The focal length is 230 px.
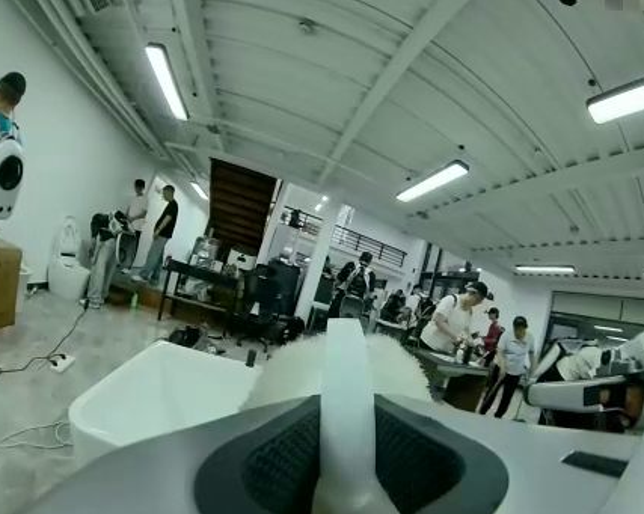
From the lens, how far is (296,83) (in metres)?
1.993

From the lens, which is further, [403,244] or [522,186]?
[403,244]

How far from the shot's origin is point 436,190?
9.994 feet

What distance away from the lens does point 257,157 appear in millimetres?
3522

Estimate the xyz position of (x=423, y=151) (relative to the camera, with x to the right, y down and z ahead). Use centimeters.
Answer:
(112.9, -124.0, 239.8)

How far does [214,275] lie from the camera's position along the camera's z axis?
2804 mm

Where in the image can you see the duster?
(343, 398)

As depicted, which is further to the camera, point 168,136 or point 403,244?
point 403,244

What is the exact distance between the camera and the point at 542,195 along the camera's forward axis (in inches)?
74.44

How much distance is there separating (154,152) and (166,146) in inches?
13.39

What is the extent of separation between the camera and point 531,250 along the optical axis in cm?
337.5

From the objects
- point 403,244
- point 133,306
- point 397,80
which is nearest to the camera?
point 397,80

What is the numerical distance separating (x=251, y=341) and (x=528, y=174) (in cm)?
404.8

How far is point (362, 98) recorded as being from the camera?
6.454 ft

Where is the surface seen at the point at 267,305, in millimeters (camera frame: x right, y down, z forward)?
(-711, 617, 2884)

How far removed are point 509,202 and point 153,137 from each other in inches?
197.54

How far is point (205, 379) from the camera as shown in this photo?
0.938 meters

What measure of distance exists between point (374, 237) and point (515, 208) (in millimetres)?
3358
